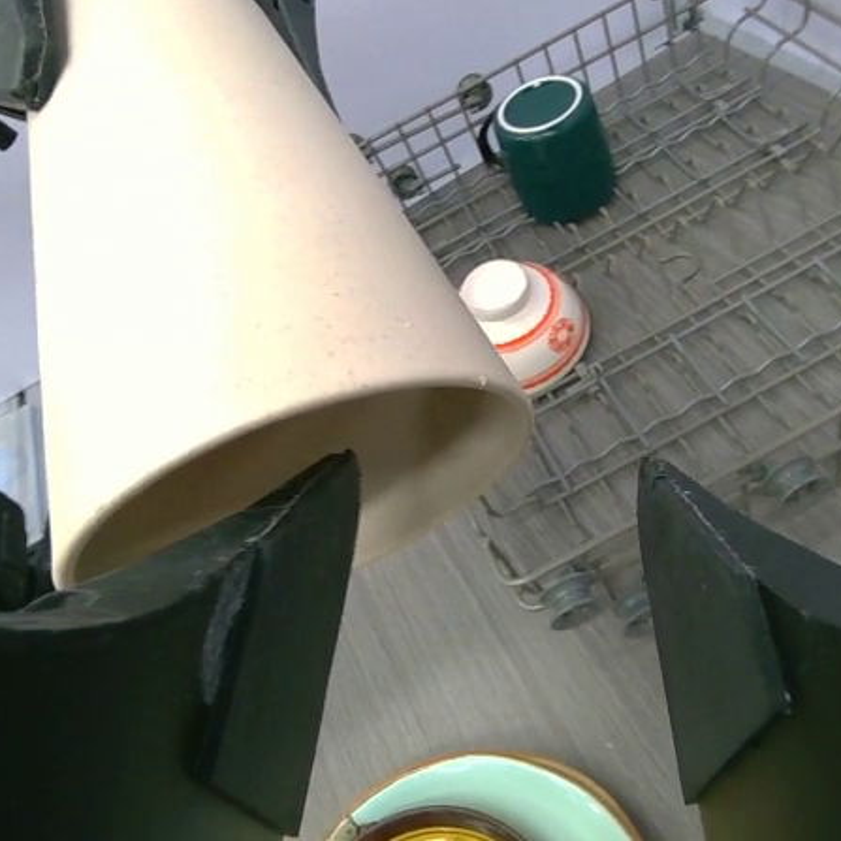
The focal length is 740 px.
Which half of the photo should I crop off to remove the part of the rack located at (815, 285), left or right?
Right.
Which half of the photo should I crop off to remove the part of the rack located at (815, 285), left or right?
Right.
